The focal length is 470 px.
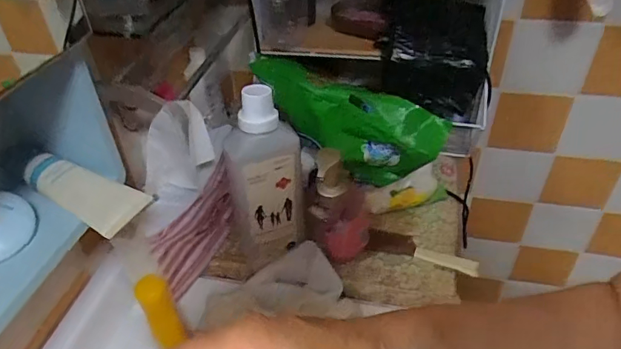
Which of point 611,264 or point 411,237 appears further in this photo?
point 611,264

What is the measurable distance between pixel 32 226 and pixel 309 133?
360 millimetres

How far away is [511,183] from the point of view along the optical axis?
1223 millimetres

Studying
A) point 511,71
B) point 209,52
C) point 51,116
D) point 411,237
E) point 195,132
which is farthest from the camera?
point 511,71

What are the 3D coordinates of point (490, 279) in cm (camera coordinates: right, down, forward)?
(52.8, 30.7, 138.0)

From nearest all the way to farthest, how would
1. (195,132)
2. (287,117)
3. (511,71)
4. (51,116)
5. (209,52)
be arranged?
(51,116), (195,132), (287,117), (209,52), (511,71)

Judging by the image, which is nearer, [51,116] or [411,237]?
[51,116]

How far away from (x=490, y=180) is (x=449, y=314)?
1000 mm

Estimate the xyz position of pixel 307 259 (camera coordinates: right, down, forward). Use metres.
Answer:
(-0.004, 0.124, 0.680)

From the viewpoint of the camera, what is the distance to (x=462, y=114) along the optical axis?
33.65 inches

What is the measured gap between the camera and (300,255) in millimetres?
678

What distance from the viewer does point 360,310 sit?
2.116ft

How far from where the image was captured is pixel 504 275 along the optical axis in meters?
1.37

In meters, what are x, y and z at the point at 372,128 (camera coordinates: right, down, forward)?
(0.083, -0.062, 0.625)

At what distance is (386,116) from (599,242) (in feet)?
3.14

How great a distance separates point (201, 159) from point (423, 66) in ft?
1.42

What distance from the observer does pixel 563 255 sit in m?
1.30

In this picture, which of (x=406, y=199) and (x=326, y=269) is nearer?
(x=326, y=269)

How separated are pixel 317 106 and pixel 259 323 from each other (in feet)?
1.36

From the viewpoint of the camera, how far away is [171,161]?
569mm

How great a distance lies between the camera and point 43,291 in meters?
0.57

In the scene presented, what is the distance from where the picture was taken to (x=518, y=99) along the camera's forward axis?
1.12 m
